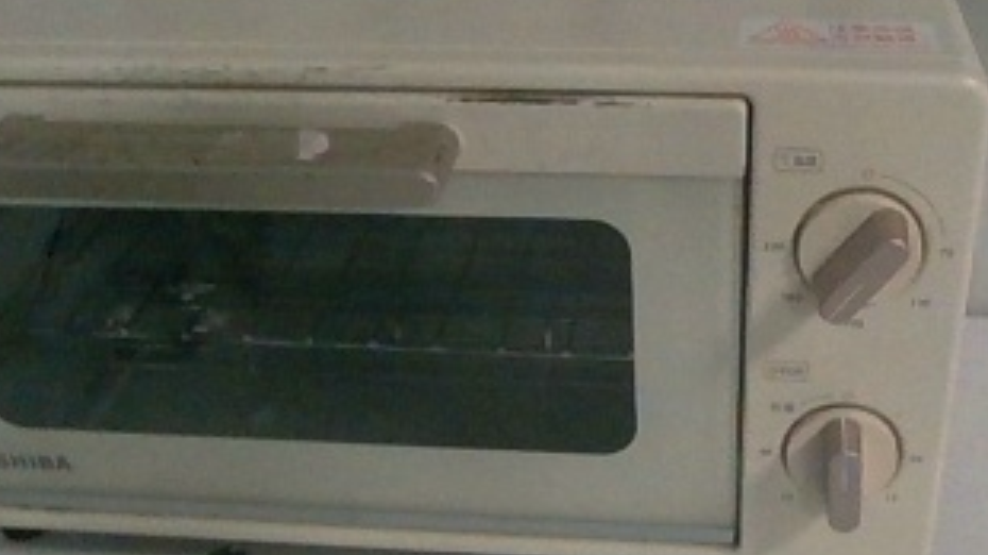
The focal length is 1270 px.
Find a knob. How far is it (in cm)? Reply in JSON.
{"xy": [858, 250], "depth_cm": 34.8}
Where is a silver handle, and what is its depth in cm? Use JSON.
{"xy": [23, 161], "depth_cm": 34.6}
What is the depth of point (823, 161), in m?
0.35
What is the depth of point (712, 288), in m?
0.37
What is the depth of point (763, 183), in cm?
35.2
